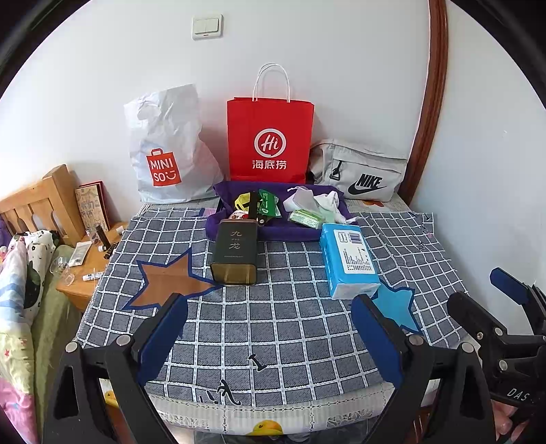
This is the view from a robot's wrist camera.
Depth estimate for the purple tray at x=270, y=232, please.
about 456 millimeters

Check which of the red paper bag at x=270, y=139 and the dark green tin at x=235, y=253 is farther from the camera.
the red paper bag

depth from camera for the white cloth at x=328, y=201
about 534 millimeters

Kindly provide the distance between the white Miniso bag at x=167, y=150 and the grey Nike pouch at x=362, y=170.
about 550 millimeters

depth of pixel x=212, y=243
about 451 millimeters

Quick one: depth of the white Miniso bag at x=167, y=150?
about 434 millimeters

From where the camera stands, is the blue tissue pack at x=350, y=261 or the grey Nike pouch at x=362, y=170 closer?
the blue tissue pack

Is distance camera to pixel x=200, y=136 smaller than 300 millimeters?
no

